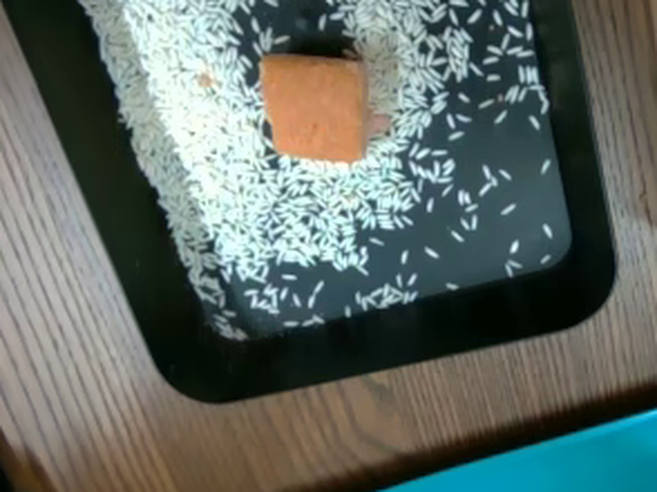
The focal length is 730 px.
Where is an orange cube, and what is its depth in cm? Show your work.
Location: (316, 86)
Edges: (267, 108), (365, 108)
Span in the image = 365 - 267 = 98 px
Real span ≈ 3.7 cm
Distance = focal length × real span / span in the image = 730 × 3.7 / 98 = 27.6 cm
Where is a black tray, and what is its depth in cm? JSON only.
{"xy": [215, 367], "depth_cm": 31.6}
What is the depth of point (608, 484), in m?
0.347
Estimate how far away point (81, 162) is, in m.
0.274
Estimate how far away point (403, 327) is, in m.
0.313
